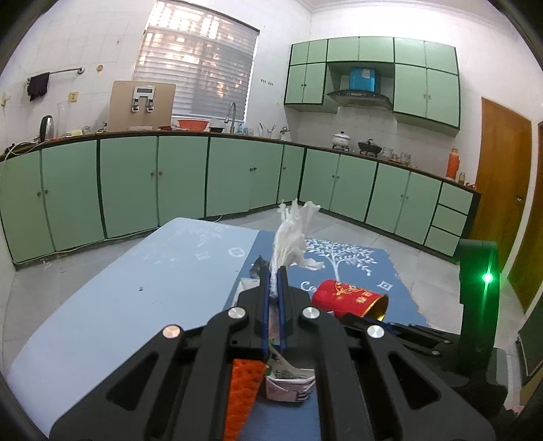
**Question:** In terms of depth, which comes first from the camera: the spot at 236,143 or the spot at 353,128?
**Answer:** the spot at 236,143

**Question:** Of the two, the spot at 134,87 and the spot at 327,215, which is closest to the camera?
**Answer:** the spot at 134,87

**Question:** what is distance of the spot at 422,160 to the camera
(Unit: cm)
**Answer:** about 201cm

